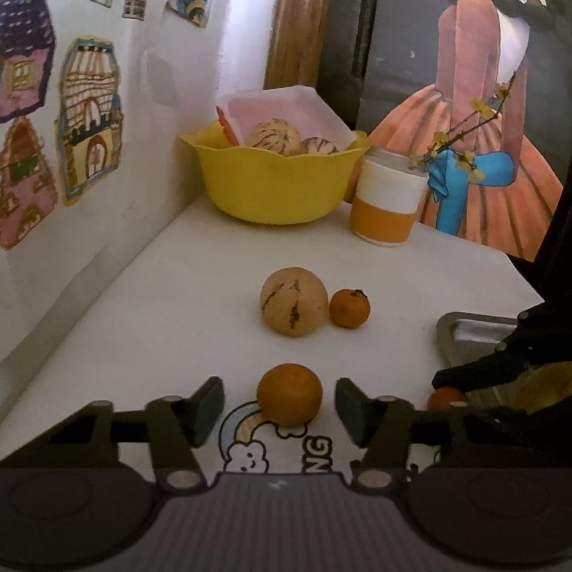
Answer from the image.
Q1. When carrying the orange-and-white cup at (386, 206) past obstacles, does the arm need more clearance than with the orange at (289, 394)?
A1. Yes

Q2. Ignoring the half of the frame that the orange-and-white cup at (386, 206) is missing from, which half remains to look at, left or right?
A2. Right

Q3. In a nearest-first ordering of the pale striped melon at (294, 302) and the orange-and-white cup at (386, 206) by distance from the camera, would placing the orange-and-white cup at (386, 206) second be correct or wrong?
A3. Correct

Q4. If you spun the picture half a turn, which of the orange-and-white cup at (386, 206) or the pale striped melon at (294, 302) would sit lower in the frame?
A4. The orange-and-white cup

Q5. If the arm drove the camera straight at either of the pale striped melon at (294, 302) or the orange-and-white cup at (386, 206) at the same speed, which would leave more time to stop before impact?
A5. The orange-and-white cup

